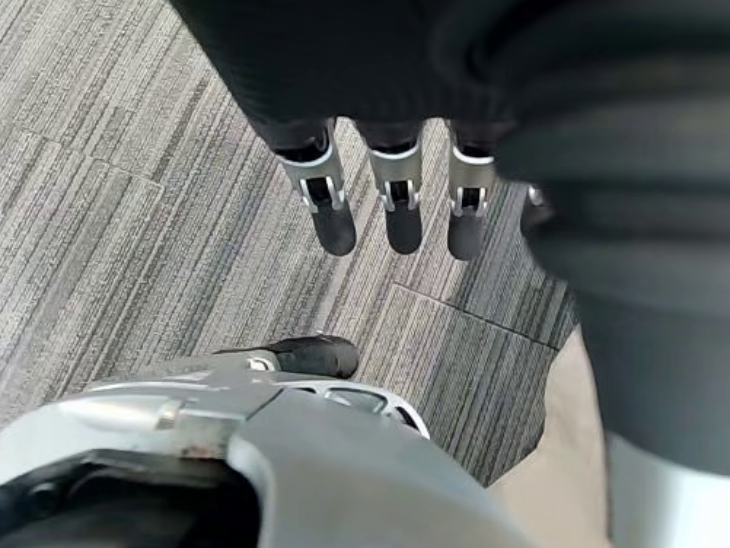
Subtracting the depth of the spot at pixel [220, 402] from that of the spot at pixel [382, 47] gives -4.9 cm.
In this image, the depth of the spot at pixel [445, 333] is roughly 55.9 cm.
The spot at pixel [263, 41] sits 6.9 cm from the camera.
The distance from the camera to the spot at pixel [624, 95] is 4.0 cm.
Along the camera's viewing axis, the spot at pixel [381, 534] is 6.9 cm out.
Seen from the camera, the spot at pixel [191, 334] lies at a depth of 55.2 cm.
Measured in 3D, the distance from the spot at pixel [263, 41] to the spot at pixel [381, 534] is 7.8 cm.
